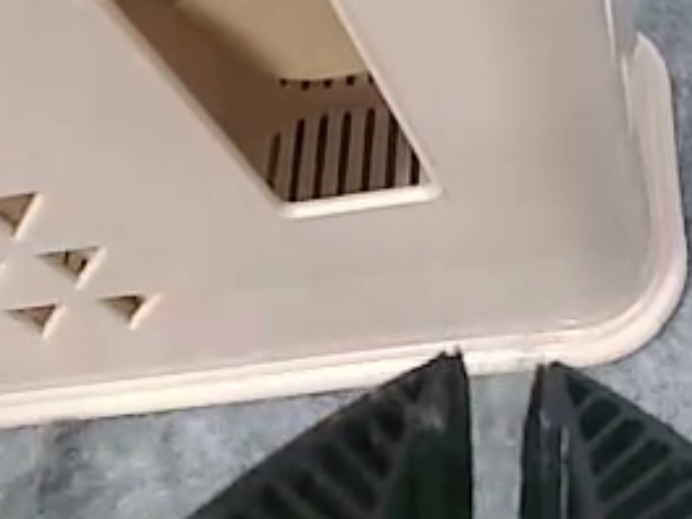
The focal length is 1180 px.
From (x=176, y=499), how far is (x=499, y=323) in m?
0.06

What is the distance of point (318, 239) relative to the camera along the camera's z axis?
17.3 cm

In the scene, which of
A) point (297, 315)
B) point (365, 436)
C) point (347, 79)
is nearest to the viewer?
point (365, 436)

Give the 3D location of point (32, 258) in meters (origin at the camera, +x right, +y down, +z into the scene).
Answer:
(-0.044, -0.001, 0.180)

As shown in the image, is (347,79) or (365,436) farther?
(347,79)

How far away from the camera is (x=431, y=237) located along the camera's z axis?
0.17 meters

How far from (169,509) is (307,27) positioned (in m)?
0.09

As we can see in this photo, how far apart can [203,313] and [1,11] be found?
0.234ft

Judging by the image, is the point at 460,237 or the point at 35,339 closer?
the point at 460,237

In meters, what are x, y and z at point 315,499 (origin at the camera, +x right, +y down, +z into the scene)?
(-0.002, 0.021, 0.108)

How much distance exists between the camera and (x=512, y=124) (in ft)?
0.48

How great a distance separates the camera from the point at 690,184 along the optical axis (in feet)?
0.65

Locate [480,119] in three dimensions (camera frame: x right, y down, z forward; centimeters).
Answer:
(1.6, -1.7, 14.6)

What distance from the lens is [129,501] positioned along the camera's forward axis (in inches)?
8.22

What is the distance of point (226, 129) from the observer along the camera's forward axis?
0.520 feet

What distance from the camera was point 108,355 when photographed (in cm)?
20.8

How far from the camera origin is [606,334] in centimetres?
19.0

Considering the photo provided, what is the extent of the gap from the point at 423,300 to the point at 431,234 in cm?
2.0

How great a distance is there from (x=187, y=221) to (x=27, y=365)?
5.8 centimetres

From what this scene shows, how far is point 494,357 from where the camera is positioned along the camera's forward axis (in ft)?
0.64

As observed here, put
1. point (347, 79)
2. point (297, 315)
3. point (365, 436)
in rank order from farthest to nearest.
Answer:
point (297, 315), point (347, 79), point (365, 436)

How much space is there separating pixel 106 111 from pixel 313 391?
0.240 feet
